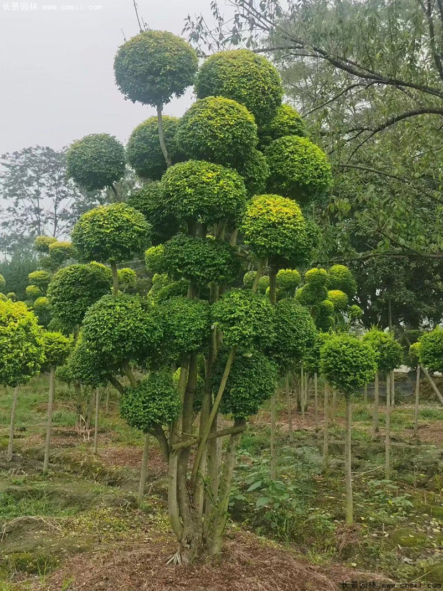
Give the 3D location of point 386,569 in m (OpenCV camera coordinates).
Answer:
(1.43, 2.36, 4.30)

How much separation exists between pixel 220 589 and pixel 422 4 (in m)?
5.29

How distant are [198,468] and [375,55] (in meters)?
4.37

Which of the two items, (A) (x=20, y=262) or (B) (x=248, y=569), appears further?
(A) (x=20, y=262)

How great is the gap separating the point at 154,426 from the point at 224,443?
506cm

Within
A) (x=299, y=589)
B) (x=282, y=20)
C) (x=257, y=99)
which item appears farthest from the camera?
(x=282, y=20)

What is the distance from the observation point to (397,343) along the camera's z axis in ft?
24.4

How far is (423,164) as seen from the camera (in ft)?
19.4

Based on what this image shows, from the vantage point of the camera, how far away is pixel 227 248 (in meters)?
4.24

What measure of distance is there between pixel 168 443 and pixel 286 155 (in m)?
2.71

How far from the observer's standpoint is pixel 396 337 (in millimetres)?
16938

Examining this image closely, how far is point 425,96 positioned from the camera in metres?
6.09

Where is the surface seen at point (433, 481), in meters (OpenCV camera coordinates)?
(2.80, 2.46, 6.58)

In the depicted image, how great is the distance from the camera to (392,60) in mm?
5090

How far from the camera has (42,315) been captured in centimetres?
1412

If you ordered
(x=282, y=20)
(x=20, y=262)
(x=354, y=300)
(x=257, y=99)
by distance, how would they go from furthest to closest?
1. (x=20, y=262)
2. (x=354, y=300)
3. (x=282, y=20)
4. (x=257, y=99)

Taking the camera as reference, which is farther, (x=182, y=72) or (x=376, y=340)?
(x=376, y=340)

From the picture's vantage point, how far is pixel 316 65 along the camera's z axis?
8906mm

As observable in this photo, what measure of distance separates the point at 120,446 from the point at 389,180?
6.35 m

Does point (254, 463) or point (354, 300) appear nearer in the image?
point (254, 463)

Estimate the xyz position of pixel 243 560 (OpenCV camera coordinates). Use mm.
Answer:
(176, 2134, 4012)

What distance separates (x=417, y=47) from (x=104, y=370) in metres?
4.45

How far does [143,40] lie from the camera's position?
170 inches
